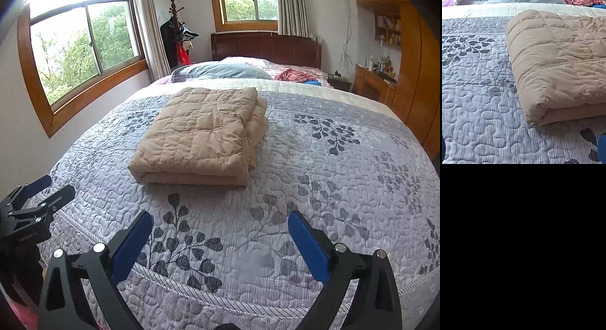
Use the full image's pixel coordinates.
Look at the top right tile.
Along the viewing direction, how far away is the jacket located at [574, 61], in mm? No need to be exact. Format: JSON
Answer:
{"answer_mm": 290}
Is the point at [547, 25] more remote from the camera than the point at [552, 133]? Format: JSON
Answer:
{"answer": true}
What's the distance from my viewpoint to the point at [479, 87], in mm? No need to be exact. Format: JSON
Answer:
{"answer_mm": 352}
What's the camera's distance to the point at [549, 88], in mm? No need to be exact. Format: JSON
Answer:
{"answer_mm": 253}
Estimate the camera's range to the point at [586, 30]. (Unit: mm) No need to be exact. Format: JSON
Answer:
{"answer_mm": 374}
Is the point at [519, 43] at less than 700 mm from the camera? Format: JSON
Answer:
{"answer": true}
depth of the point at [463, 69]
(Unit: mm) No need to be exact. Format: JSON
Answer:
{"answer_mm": 393}
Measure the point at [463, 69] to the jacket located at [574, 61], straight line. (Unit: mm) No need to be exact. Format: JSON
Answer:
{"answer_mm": 232}
